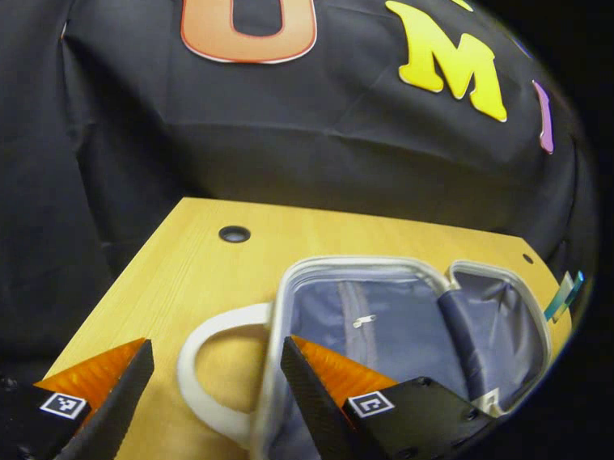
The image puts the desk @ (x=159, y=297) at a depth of 22.5 cm.
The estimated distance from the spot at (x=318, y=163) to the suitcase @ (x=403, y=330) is 36.4 cm.
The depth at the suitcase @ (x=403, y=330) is 21.2 cm.
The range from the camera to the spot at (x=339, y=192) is 51.5 cm.
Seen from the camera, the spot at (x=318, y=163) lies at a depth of 47.5 cm.
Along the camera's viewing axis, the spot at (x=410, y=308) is 23.9 cm out.
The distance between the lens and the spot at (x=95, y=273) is 43.2 cm.
